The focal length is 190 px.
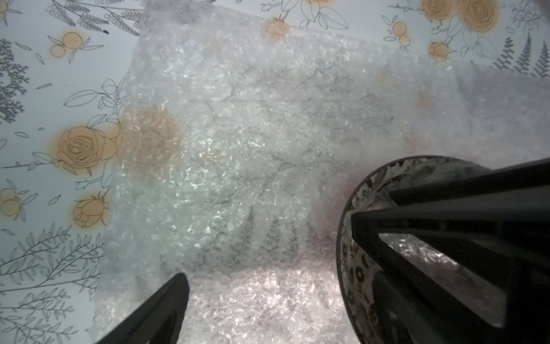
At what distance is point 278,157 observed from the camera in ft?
0.47

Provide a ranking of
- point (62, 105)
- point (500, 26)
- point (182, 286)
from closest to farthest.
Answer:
point (182, 286), point (62, 105), point (500, 26)

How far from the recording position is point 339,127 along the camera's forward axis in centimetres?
14.9

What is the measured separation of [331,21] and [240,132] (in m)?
0.11

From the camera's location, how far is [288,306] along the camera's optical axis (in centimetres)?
14.1

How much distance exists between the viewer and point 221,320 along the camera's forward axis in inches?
5.28

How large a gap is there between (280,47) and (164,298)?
0.16 meters

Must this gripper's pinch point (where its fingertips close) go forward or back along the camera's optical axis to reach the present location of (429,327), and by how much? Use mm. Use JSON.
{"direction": "back", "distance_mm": 38}

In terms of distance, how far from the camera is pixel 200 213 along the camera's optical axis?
0.441ft

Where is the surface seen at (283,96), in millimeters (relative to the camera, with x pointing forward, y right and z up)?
(144, 4, 52)

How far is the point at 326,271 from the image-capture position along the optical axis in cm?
14.5

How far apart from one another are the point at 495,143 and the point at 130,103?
291 millimetres

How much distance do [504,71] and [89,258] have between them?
353 mm

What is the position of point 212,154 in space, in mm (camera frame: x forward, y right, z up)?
(137, -46, 11)

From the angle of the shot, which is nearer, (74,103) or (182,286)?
(182,286)

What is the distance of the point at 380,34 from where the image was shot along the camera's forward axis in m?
0.16

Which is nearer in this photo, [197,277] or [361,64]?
[197,277]

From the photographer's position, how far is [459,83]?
0.539ft

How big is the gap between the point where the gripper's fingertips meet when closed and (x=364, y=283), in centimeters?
5.9

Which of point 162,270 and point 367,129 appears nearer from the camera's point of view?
point 162,270

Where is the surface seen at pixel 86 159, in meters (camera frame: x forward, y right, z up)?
(0.126, -0.125, 0.007)

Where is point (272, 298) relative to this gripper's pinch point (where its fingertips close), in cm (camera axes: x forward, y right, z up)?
(4.4, -0.4, -3.5)

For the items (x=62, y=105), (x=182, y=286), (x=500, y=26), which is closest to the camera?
(x=182, y=286)

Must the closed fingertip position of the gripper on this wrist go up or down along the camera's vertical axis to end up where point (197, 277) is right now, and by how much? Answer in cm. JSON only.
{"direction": "down", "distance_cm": 1.8}

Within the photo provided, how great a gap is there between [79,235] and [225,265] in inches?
3.72

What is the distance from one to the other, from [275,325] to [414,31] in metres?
0.24

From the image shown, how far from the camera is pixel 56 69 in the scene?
12.6cm
